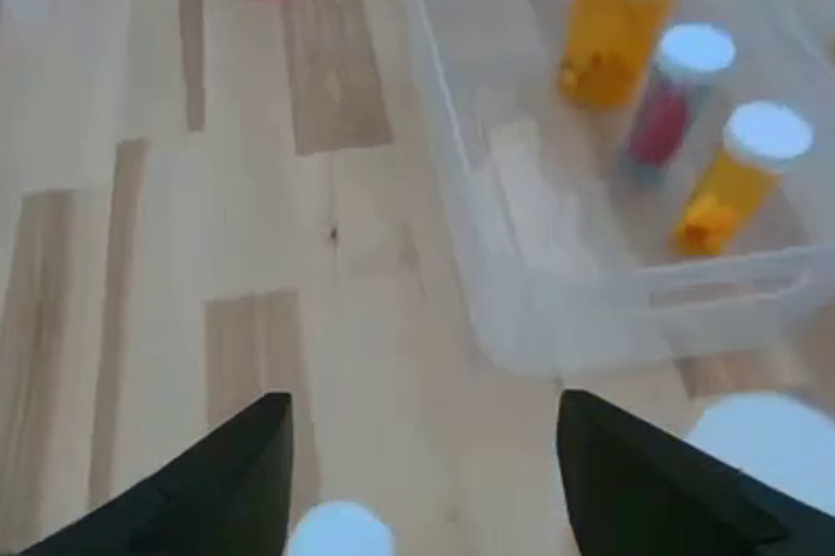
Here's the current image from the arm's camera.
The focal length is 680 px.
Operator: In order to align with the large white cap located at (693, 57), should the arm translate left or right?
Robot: Right
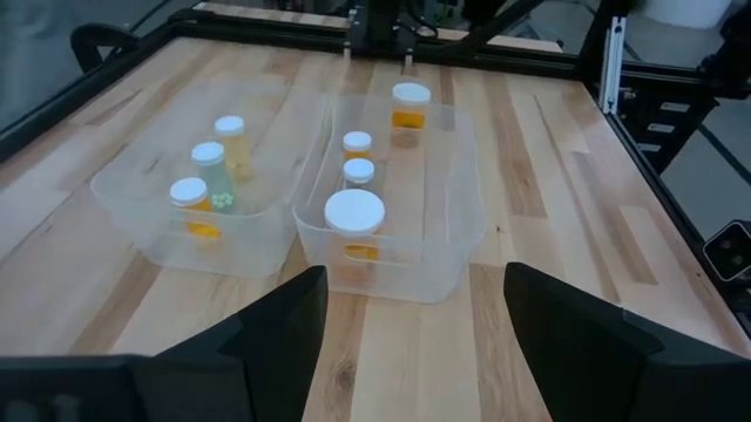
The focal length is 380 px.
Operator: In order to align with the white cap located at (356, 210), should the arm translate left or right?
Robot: Left
